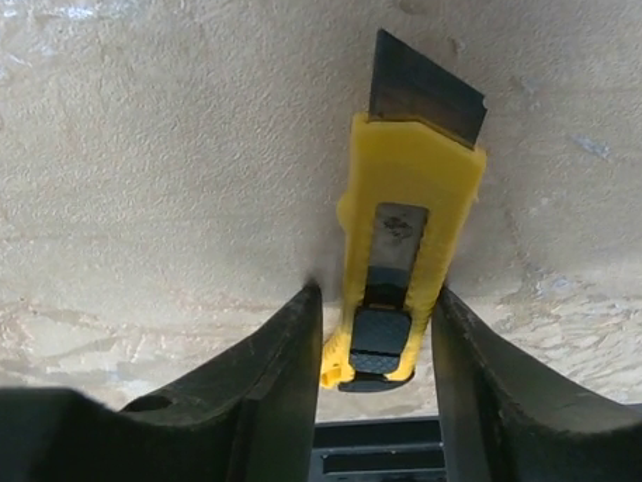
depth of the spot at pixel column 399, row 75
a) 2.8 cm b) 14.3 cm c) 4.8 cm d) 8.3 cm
d) 8.3 cm
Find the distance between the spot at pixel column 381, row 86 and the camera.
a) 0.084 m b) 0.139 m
a) 0.084 m
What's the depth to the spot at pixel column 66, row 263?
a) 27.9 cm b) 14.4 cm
b) 14.4 cm
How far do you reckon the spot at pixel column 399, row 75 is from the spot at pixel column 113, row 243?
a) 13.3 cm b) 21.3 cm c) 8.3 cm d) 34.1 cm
c) 8.3 cm
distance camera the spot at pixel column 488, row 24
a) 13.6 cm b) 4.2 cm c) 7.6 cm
c) 7.6 cm
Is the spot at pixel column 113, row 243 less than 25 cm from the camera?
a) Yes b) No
a) Yes
